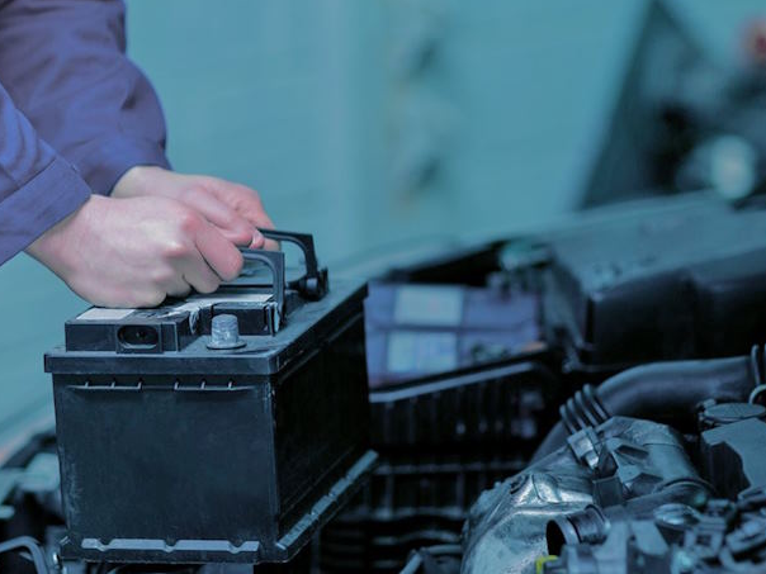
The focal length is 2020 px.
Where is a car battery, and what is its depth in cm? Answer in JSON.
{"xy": [213, 418], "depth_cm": 158.9}
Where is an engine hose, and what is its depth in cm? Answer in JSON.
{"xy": [689, 387], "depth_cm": 180.5}
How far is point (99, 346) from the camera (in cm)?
159.4
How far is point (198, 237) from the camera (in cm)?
163.3
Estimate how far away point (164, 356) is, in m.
1.578
